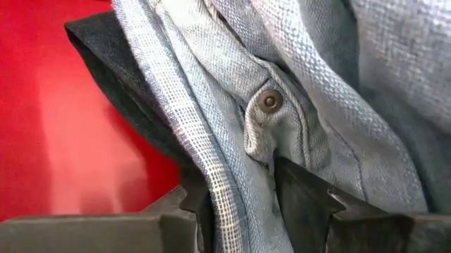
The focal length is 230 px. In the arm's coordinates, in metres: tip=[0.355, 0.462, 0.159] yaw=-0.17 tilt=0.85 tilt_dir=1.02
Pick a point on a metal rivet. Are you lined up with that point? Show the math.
Metal rivet: at (268, 100)
Going straight down, the gripper lands at: (248, 168)
Gap right in the picture: about -0.005 m (measured in the arm's xy plane; from this camera angle, the point appears right of the landing spot)
Gap up in the picture: about 0.021 m
Picture right, in the arm's axes = (cos(yaw), sin(yaw)) = (cos(-0.17), sin(-0.17)) = (0.986, -0.169)
Picture up, in the arm's axes = (-sin(yaw), cos(yaw)) = (0.169, 0.986)
Move = gap right * picture right + gap up * picture up = -0.005 * (0.986, -0.169) + 0.021 * (0.169, 0.986) = (-0.001, 0.022) m
New position = tip + move = (0.355, 0.462) + (-0.001, 0.022) = (0.354, 0.484) m
Distance to move = sqrt((-0.001)^2 + 0.022^2) = 0.022 m
Lined up (within 0.02 m)? 0.022 >= 0.02, so no
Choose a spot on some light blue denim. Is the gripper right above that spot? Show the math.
Light blue denim: at (242, 206)
Going straight down, the gripper lands at: (248, 168)
Gap right in the picture: about -0.012 m
Gap up in the picture: about -0.020 m
Picture right, in the arm's axes = (cos(yaw), sin(yaw)) = (cos(-0.17), sin(-0.17)) = (0.986, -0.169)
Picture up, in the arm's axes = (-sin(yaw), cos(yaw)) = (0.169, 0.986)
Move = gap right * picture right + gap up * picture up = -0.012 * (0.986, -0.169) + (-0.020) * (0.169, 0.986) = (-0.015, -0.018) m
New position = tip + move = (0.355, 0.462) + (-0.015, -0.018) = (0.340, 0.444) m
Distance to move = sqrt((-0.015)^2 + (-0.018)^2) = 0.023 m
Lined up (within 0.02 m)? 0.023 >= 0.02, so no
